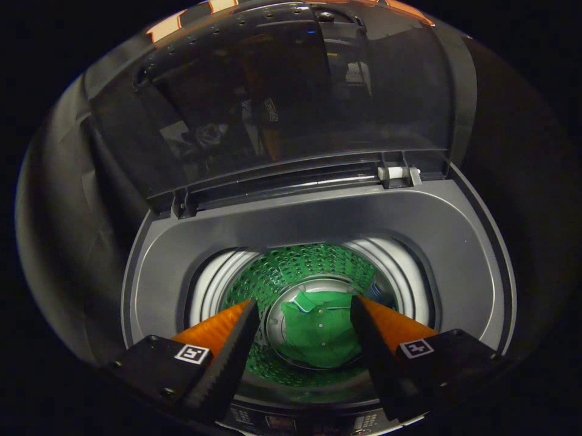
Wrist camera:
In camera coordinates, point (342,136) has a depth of 15.8cm.
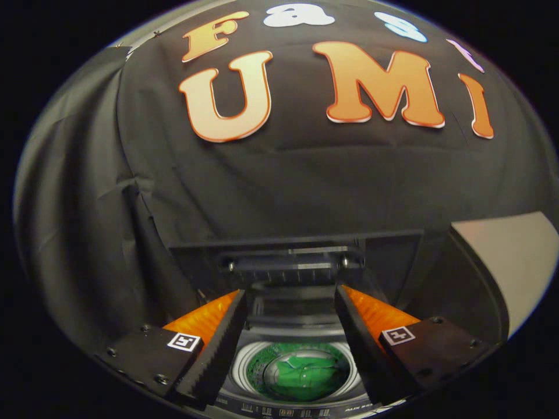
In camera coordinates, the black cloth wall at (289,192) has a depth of 54.4cm.
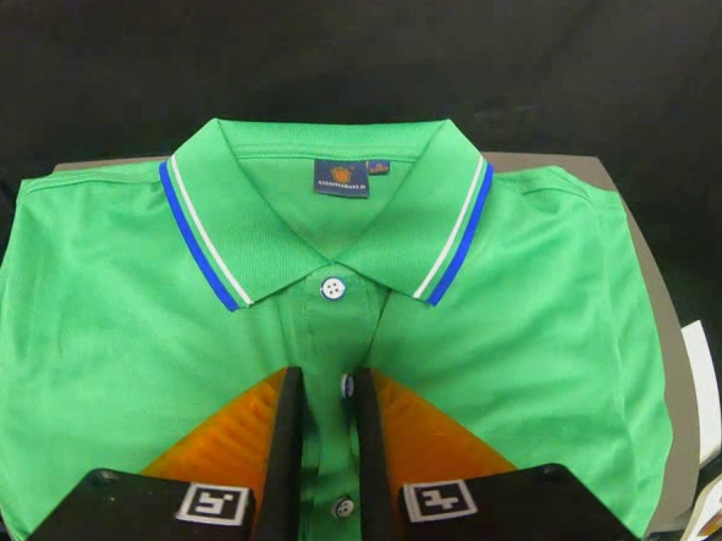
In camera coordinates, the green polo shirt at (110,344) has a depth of 15.2cm.
